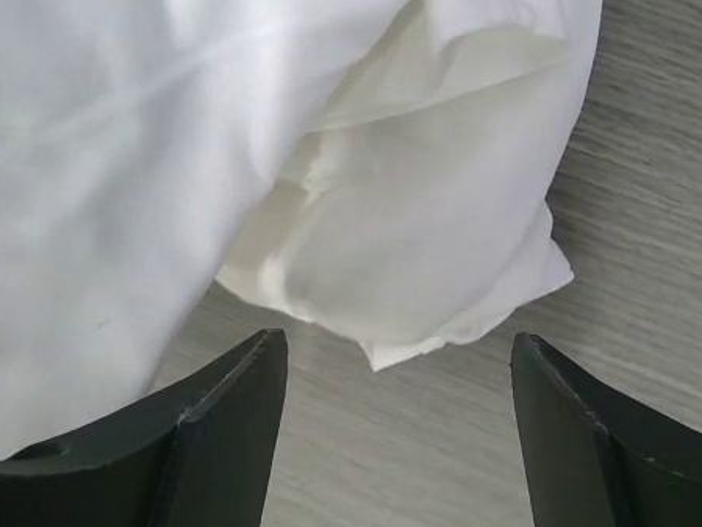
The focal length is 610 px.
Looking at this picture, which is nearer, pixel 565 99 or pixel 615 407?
pixel 615 407

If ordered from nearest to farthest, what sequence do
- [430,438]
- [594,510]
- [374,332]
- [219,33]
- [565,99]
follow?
[594,510], [219,33], [565,99], [374,332], [430,438]

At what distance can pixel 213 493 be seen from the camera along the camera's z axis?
97mm

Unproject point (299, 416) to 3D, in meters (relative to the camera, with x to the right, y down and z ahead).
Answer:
(-0.017, 0.051, 0.205)

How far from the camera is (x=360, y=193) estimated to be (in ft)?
0.481

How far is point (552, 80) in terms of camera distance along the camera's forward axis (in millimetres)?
136

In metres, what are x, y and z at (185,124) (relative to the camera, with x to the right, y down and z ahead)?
(-0.030, -0.026, 0.117)

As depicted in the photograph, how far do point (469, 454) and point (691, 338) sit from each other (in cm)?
7.5

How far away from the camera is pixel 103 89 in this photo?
112mm

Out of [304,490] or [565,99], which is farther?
[304,490]

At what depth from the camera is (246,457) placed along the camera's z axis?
0.378ft

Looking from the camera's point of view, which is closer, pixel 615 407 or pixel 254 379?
pixel 615 407

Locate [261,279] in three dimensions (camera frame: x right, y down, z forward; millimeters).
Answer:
(-22, 4, 158)

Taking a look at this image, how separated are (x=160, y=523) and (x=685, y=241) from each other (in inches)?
5.42

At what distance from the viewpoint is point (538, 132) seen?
0.137m

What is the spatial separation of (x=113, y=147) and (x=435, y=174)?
6.8cm

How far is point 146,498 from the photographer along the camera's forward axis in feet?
0.242

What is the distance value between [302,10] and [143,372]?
78mm

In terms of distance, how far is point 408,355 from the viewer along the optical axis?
0.170 m

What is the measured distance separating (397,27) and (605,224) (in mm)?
75

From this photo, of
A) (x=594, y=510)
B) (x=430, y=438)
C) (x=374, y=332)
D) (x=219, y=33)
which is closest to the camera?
(x=594, y=510)

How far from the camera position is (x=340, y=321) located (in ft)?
0.517
